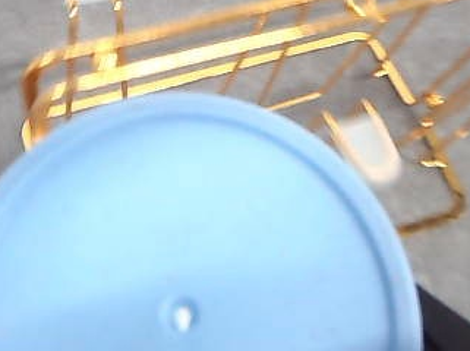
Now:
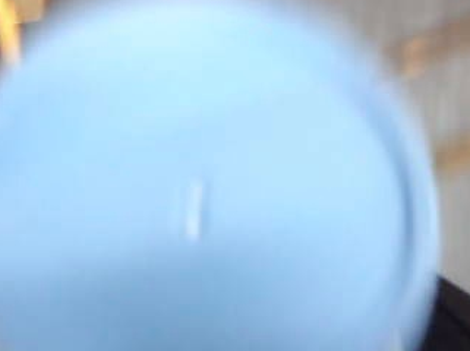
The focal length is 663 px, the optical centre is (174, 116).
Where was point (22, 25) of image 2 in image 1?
hidden
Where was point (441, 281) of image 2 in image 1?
on the gripper
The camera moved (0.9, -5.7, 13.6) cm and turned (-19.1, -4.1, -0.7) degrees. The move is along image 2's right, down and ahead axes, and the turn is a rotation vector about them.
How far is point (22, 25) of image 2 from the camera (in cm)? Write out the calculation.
Match in image 1: hidden, so can't triangulate
Depth by eye ≈ 22.7 cm
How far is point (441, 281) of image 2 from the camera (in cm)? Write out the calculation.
Match in image 1: it moves with the camera, so can't triangulate
Depth by eye ≈ 11.7 cm
